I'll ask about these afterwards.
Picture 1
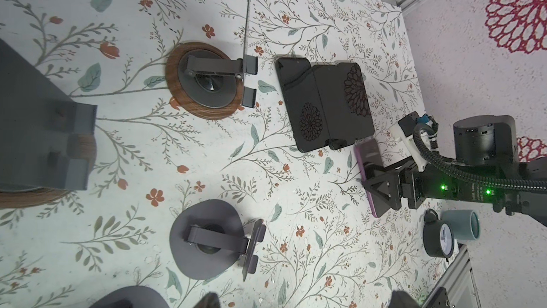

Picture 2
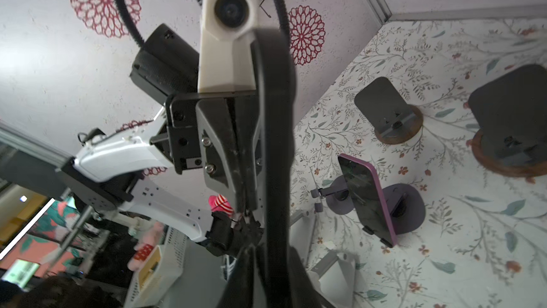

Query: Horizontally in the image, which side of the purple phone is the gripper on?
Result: left
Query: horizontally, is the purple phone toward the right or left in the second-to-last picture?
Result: right
